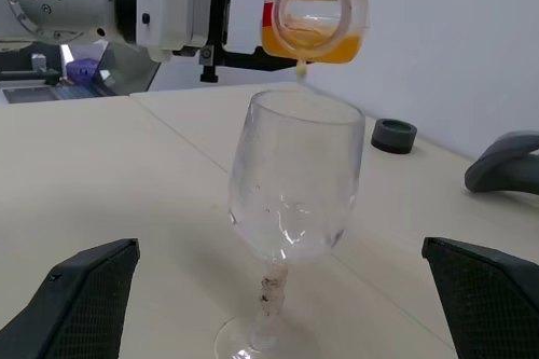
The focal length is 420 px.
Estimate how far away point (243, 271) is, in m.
0.347
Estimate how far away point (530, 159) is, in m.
0.481
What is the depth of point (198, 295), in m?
0.320
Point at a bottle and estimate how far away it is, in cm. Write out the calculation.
Position in the image: (315, 37)
Edge pixels: (263, 18), (367, 18)
Size in the image = 367 − 263 = 104 px
Physical size ≈ 5.4 cm
Depth = focal length × physical size / size in the image = 420 × 5.4 / 104 = 21.8 cm
